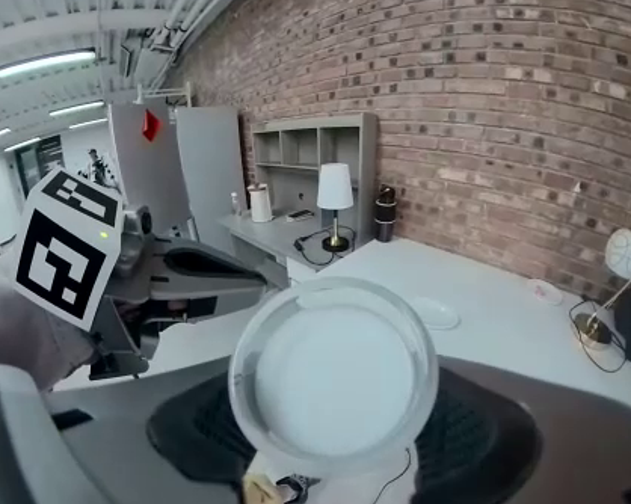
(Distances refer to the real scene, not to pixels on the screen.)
Straight-line distance, pixel (x=242, y=67) to pixel (x=130, y=251): 2.068 m.
Between pixel (x=408, y=53) and pixel (x=242, y=67), the more distant from the lens is pixel (x=242, y=67).
When pixel (x=254, y=159) and pixel (x=449, y=180) are compared by camera distance, the farther is pixel (x=254, y=159).
Comparing pixel (x=446, y=192) with pixel (x=130, y=251), the nearer to the camera is pixel (x=130, y=251).
Judging by eye, pixel (x=172, y=157) is 1.409 m from the camera.
